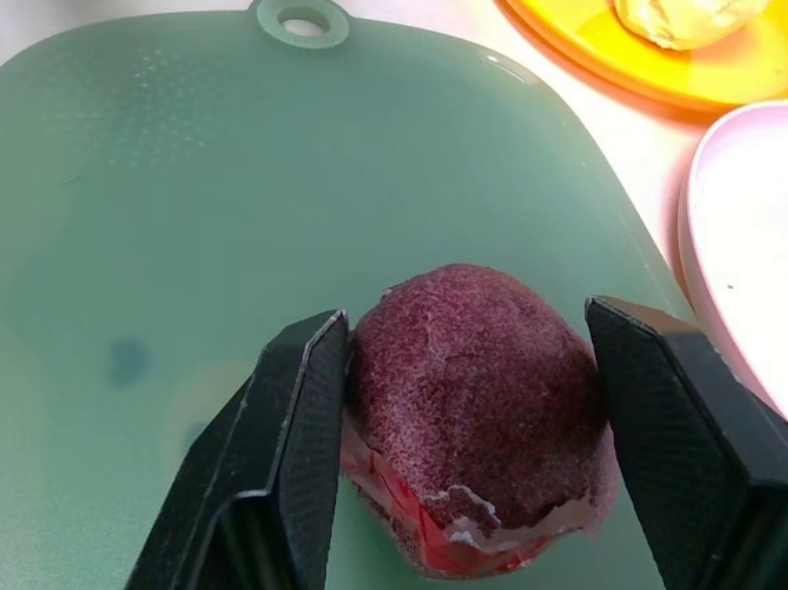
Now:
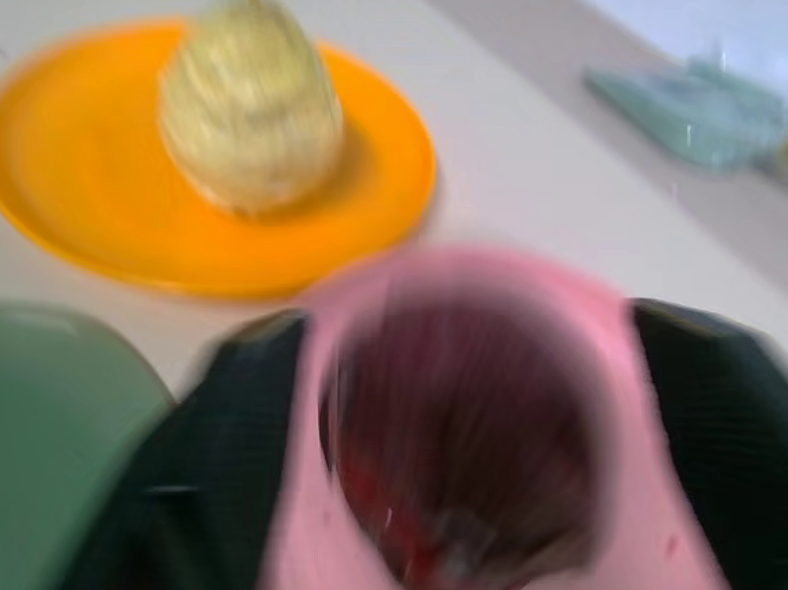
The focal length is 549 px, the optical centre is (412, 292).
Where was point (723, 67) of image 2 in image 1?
out of view
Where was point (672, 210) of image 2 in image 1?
out of view
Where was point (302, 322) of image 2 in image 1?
on the gripper
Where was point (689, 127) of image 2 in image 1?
out of view
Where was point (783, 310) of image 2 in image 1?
out of view
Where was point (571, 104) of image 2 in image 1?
out of view
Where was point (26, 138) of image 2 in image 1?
out of view
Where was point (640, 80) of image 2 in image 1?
out of view
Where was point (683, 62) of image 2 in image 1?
out of view
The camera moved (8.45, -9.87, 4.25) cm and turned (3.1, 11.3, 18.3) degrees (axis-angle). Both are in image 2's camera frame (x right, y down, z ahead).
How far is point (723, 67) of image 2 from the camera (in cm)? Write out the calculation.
Same point in image 1: out of view, so can't triangulate
Estimated depth: about 46.6 cm
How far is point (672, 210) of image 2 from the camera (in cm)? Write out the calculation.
Same point in image 1: out of view, so can't triangulate
Estimated depth: about 34.7 cm
